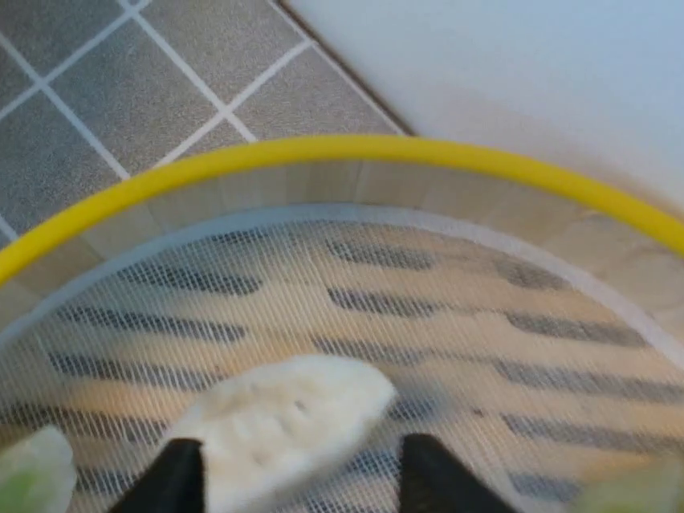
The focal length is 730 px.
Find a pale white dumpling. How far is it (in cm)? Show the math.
Pixel: (282, 420)
Edge pixels: (256, 367), (314, 478)
Apparent size = sqrt((314 - 256)^2 + (478 - 367)^2) = 125 px
Physical size: about 3.2 cm
Distance from the camera = focal length * physical size / apparent size = 730 * 3.2 / 125 = 18.7 cm
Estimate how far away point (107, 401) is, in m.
0.195
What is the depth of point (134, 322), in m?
0.202
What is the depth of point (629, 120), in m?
0.175
